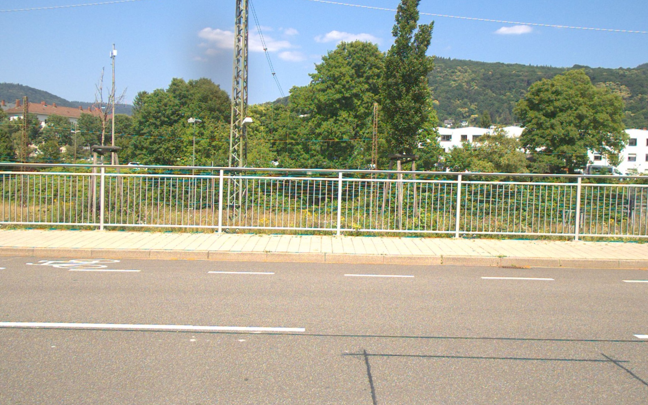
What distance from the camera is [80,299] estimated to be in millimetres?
6377

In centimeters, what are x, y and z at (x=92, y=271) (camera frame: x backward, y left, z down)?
(-830, 316, 89)

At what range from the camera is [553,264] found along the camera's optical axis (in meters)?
9.70

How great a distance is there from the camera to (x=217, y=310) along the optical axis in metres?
6.09

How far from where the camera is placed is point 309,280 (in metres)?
7.82

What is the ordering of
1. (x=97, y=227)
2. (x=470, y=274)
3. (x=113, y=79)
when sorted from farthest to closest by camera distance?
(x=113, y=79) → (x=97, y=227) → (x=470, y=274)

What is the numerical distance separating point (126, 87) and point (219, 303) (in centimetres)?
949

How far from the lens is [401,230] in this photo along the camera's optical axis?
12.8m

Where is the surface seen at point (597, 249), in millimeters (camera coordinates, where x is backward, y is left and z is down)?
(-10681, -4841, 786)

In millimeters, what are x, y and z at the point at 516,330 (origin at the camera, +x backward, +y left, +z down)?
(-5418, -1724, 1091)

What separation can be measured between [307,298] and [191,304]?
4.05 ft

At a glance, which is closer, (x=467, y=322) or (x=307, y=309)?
(x=467, y=322)

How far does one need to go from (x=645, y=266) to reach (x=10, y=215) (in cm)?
1297

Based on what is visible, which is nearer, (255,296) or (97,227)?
(255,296)

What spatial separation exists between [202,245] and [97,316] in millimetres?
4860

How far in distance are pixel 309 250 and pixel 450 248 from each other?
96.4 inches

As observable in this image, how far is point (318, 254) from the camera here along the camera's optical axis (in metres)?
10.3

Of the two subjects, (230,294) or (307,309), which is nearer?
(307,309)

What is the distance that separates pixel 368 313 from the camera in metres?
5.93

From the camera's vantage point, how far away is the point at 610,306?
21.3 feet

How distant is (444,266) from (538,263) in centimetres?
181

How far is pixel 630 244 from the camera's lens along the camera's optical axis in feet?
36.9

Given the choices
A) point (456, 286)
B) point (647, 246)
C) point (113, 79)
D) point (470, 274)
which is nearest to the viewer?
point (456, 286)
